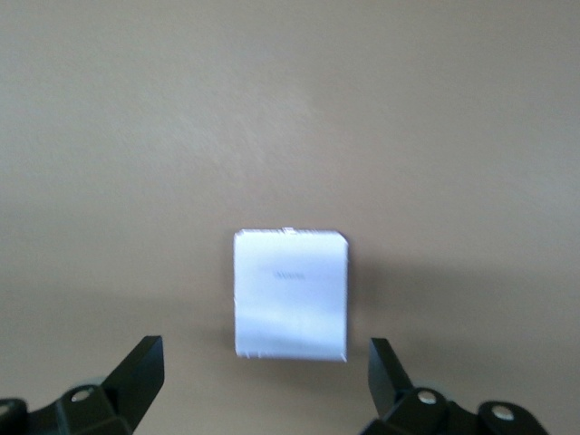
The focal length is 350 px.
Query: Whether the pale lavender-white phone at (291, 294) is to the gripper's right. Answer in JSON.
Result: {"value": true}
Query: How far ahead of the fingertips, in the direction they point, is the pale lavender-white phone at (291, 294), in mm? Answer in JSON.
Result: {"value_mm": 72}
